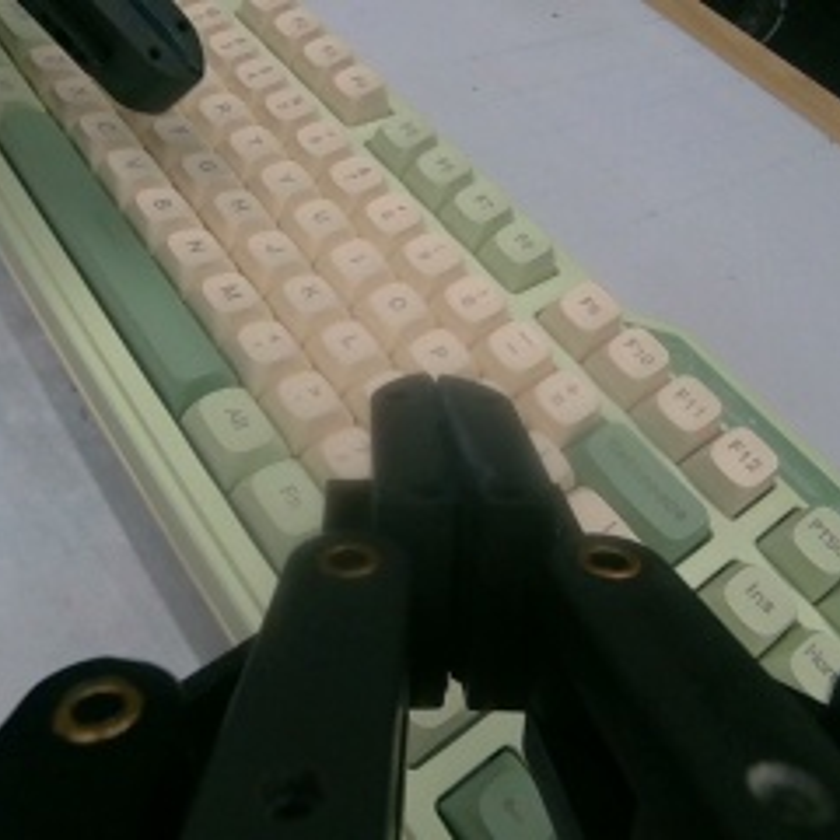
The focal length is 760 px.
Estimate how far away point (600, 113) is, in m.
0.355
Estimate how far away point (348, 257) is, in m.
0.213
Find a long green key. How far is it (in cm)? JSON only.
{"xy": [635, 477], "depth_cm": 18.4}
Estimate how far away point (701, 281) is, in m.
0.294
